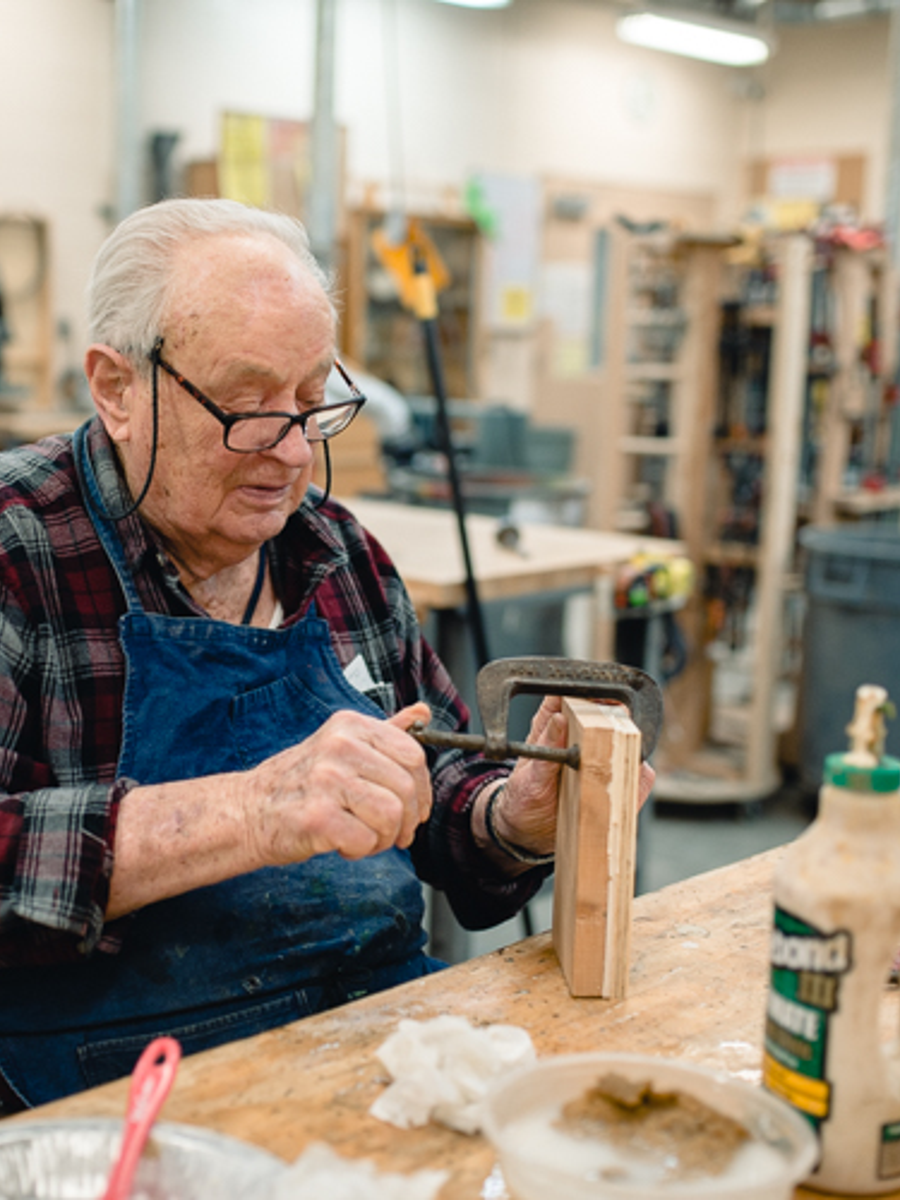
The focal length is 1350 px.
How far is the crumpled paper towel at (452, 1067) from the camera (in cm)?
95.7
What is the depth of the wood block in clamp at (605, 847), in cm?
115.2
